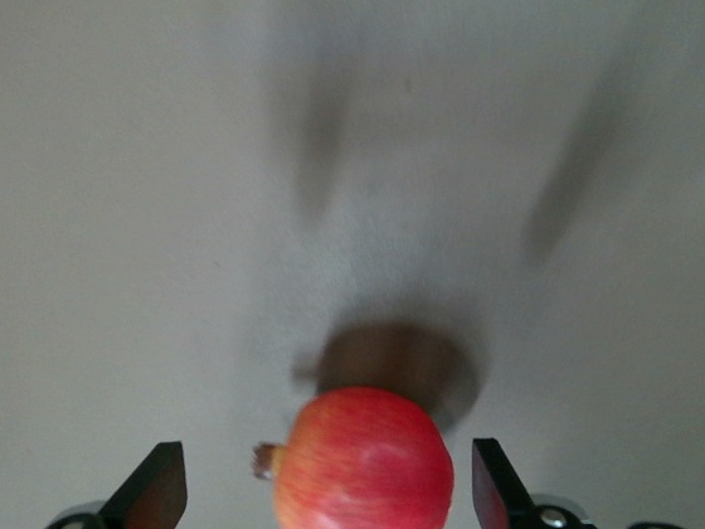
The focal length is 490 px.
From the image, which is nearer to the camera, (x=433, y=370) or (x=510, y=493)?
(x=510, y=493)

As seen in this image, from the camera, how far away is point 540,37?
14.1 centimetres

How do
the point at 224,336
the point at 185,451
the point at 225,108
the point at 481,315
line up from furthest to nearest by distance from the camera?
the point at 185,451
the point at 224,336
the point at 481,315
the point at 225,108

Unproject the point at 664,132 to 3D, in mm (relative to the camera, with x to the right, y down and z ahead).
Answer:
(95, -40, 146)

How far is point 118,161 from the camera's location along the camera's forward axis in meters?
0.188

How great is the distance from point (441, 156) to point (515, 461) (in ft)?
0.476

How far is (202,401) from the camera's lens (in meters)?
0.239

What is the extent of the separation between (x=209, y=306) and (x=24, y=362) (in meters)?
0.119

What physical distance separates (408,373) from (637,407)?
3.68 inches

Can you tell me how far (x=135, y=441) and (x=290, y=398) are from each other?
0.102 meters

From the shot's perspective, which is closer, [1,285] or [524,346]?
[524,346]

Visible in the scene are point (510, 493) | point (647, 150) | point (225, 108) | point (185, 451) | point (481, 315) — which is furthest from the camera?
point (185, 451)

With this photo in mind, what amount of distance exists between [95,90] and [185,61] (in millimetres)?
38

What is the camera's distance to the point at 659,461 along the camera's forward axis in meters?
0.200

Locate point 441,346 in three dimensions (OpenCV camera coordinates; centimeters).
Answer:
(3.7, 3.4, 20.0)

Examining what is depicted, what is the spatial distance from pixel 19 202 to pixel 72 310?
0.175ft

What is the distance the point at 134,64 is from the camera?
169mm

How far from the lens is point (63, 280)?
22.1cm

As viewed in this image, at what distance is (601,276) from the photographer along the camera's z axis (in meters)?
0.172

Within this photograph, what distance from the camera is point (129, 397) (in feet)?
0.815

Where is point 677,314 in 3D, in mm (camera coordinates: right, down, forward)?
(118, 18, 173)

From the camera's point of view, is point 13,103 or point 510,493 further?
point 13,103

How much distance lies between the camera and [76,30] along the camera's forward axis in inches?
6.60
